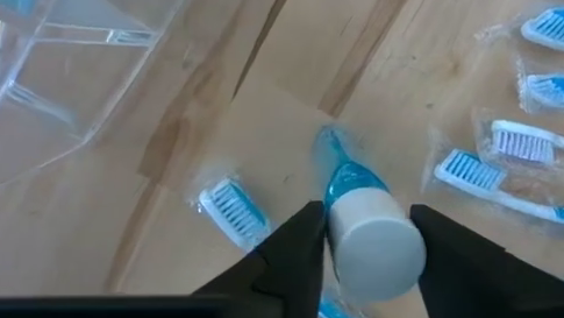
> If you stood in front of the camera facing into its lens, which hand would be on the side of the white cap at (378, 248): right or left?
left
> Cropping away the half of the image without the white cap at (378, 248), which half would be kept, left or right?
right
